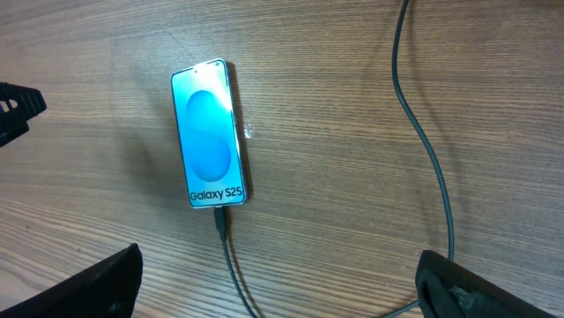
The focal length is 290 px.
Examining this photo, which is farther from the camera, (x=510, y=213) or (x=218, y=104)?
(x=218, y=104)

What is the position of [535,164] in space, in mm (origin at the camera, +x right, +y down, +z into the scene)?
(193, 5, 213)

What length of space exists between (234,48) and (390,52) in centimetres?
14.8

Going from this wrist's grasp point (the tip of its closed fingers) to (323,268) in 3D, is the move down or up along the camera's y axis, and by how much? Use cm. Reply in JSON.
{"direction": "down", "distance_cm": 7.0}

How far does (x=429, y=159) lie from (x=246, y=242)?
19.0 centimetres

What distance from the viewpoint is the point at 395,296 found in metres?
0.251

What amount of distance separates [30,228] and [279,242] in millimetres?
377

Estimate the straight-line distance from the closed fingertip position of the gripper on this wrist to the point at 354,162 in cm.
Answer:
17.7

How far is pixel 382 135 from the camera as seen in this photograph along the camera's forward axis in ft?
0.810

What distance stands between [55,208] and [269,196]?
31.3cm

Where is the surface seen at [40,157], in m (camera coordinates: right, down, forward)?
(-0.330, -0.001, 0.390)

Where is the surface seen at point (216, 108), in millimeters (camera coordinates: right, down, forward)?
(-63, -50, 287)

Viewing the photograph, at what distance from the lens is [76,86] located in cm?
36.1

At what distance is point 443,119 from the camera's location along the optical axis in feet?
0.759

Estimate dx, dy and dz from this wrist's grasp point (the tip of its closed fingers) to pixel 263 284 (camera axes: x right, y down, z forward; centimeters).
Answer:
(-1.6, 9.4, 19.7)

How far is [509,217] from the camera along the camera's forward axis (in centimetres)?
22.0

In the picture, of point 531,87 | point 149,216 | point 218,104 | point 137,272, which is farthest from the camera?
point 149,216

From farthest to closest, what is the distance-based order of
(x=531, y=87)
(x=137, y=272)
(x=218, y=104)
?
(x=218, y=104) → (x=531, y=87) → (x=137, y=272)

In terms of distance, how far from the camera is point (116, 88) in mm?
340

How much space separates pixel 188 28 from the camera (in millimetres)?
303

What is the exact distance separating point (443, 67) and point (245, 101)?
17.7cm

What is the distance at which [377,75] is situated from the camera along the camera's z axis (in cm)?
24.6

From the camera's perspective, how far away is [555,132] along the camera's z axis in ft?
0.683

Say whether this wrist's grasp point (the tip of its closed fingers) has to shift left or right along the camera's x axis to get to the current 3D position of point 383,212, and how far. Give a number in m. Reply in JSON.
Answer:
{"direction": "right", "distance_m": 0.092}

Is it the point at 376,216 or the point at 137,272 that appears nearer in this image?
the point at 137,272

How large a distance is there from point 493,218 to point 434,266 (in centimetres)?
18.6

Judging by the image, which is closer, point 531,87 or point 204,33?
point 531,87
